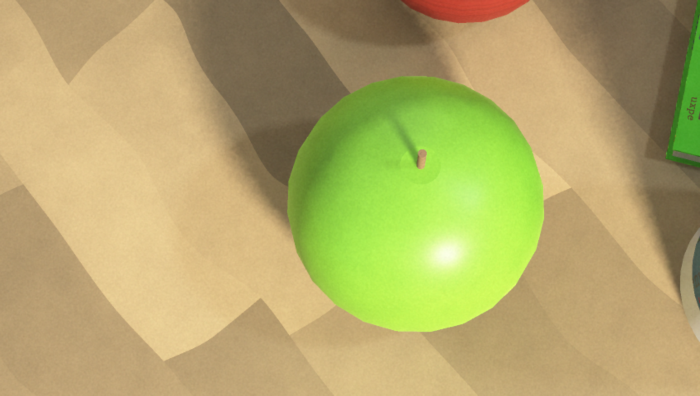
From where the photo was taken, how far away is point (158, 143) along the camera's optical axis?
1.318ft

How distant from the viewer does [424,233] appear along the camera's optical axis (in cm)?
31.6

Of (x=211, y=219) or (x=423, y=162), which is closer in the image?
(x=423, y=162)

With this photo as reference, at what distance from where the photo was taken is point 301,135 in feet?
1.32

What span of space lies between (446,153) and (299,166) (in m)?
0.05

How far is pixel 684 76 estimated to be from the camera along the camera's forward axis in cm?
40.6

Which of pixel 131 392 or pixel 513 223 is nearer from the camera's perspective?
pixel 513 223

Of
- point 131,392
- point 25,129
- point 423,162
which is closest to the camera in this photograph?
point 423,162

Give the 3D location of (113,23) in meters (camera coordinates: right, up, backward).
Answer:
(-0.089, 0.066, -0.417)

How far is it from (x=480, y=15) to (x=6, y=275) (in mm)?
189

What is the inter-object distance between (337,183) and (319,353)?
8.0 centimetres

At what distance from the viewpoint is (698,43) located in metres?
0.40

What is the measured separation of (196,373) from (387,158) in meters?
0.11

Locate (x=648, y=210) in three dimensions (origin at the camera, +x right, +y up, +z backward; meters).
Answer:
(0.106, -0.005, -0.392)

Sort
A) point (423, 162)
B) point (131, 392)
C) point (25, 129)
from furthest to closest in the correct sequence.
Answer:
point (25, 129)
point (131, 392)
point (423, 162)

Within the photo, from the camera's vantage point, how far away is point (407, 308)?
1.077 ft

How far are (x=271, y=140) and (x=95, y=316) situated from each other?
0.09m

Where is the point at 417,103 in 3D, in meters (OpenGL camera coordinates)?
(0.020, 0.028, -0.329)

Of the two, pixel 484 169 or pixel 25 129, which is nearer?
pixel 484 169

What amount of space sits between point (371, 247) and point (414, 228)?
14 mm

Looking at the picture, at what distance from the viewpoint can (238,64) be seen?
1.348ft

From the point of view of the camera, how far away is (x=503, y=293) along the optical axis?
34.1cm

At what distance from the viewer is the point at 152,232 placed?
1.285 ft
